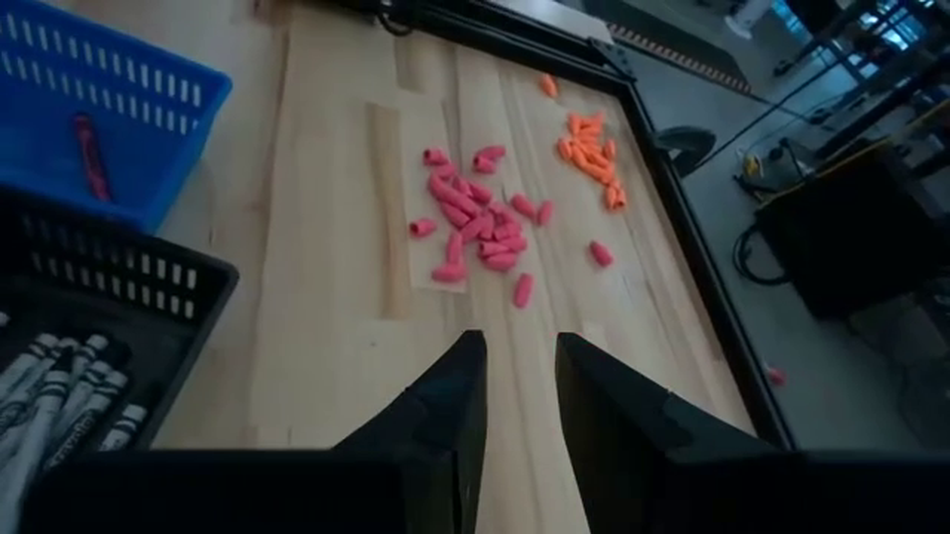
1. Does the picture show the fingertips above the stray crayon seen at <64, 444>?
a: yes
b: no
a
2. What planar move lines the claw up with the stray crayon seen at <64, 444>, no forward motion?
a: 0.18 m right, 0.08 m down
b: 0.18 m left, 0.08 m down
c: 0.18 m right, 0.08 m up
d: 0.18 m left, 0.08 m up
b
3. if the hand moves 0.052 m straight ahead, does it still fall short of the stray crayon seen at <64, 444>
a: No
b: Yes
b
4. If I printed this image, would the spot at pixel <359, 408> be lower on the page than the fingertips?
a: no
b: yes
b
